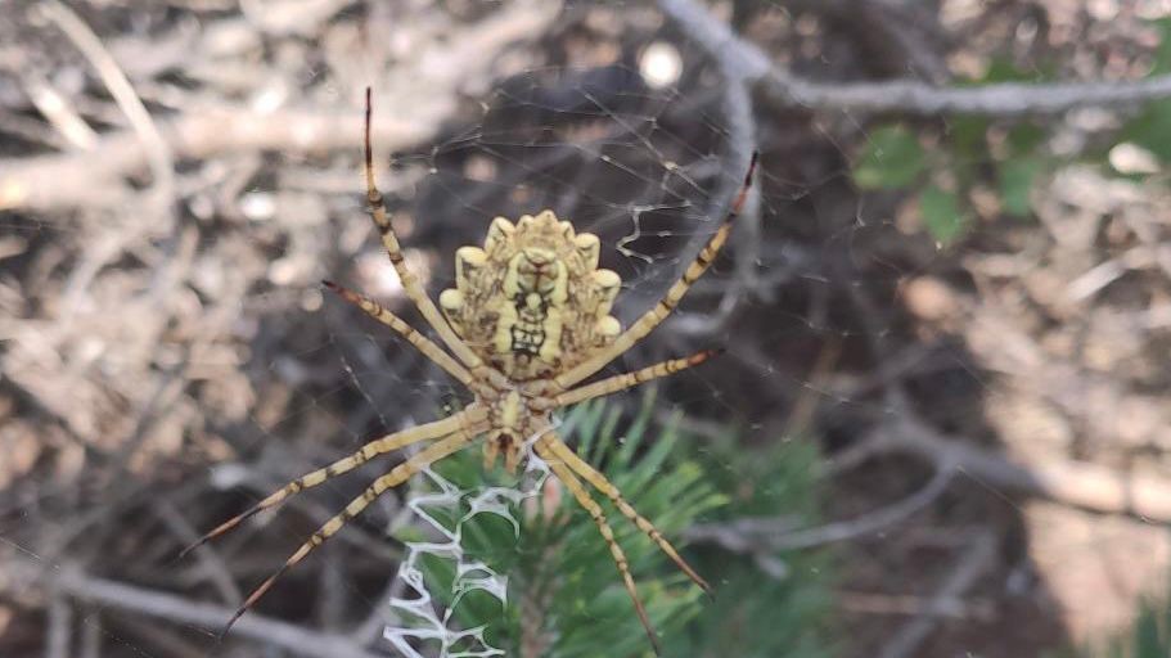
narrower than 100 millimetres, the spider at (510,366)? Answer in JSON. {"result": true}
